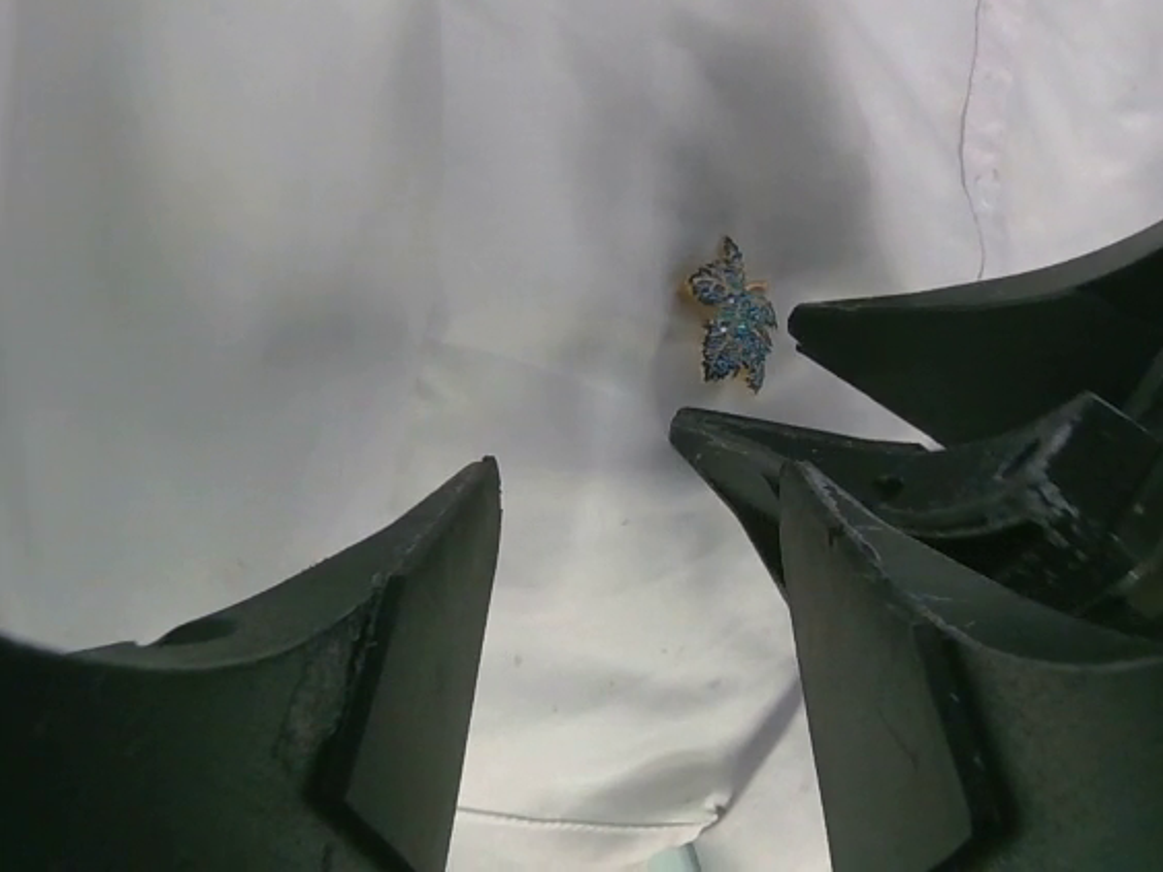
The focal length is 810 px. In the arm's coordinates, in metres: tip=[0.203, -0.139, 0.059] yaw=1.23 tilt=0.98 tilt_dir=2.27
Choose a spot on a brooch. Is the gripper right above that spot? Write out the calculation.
Brooch: at (737, 334)
Going straight down, the gripper lands at: (524, 449)
Offset right in the picture ≈ 0.065 m
Offset up in the picture ≈ 0.024 m
Picture right, in the arm's axes = (cos(yaw), sin(yaw)) = (cos(1.23), sin(1.23)) = (0.334, 0.942)
Picture up, in the arm's axes = (-sin(yaw), cos(yaw)) = (-0.942, 0.334)
Move = offset right × picture right + offset up × picture up = 0.065 × (0.334, 0.942) + 0.024 × (-0.942, 0.334) = (-0.001, 0.069) m
Target = tip + move = (0.203, -0.139) + (-0.001, 0.069) = (0.202, -0.070) m
Distance to move = √((-0.001)² + 0.069²) = 0.069 m
Lined up (within 0.02 m)? 0.069 ≥ 0.02, so no
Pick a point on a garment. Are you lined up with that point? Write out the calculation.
Garment: at (361, 170)
Going straight down, the gripper lands at: (524, 449)
Offset right in the picture ≈ -0.037 m
Offset up in the picture ≈ 0.058 m
Picture right, in the arm's axes = (cos(yaw), sin(yaw)) = (cos(1.23), sin(1.23)) = (0.334, 0.942)
Picture up, in the arm's axes = (-sin(yaw), cos(yaw)) = (-0.942, 0.334)
Move = offset right × picture right + offset up × picture up = -0.037 × (0.334, 0.942) + 0.058 × (-0.942, 0.334) = (-0.067, -0.015) m
Target = tip + move = (0.203, -0.139) + (-0.067, -0.015) = (0.136, -0.154) m
Distance to move = √((-0.067)² + (-0.015)²) = 0.069 m
Lined up (within 0.02 m)? 0.069 ≥ 0.02, so no
